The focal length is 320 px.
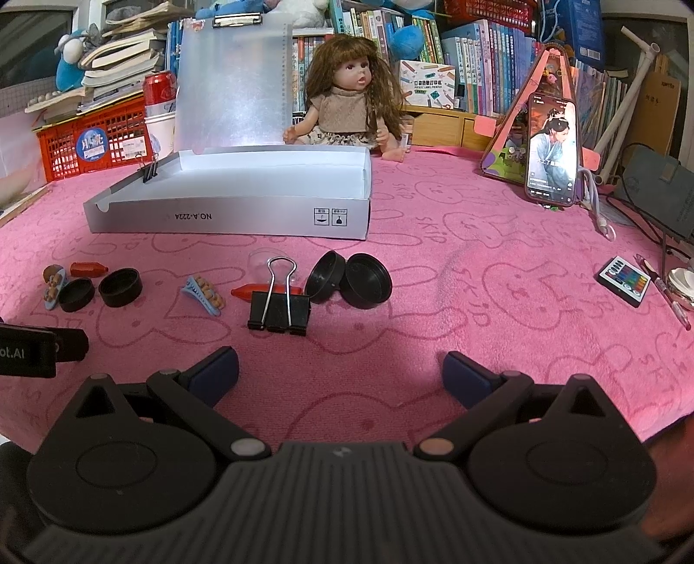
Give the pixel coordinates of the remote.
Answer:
(623,281)

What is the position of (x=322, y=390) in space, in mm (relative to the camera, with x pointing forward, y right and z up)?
(146, -10, -54)

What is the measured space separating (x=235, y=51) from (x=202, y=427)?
2.154 feet

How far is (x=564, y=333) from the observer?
176mm

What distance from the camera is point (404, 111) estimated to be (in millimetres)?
559

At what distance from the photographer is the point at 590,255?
272 mm

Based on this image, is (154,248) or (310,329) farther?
(154,248)

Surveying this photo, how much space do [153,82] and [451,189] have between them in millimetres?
535

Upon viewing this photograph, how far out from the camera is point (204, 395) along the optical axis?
0.10m

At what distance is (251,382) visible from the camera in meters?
0.15

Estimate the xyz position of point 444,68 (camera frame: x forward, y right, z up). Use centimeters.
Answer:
(53.7, 20.7, 42.3)

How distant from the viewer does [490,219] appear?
1.070ft

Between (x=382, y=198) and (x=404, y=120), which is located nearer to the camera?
(x=382, y=198)

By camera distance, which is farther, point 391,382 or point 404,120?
point 404,120

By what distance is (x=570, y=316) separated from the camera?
190 mm

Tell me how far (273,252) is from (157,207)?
12.4cm

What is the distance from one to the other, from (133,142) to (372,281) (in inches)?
25.36

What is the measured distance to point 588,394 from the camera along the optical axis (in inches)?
2.64
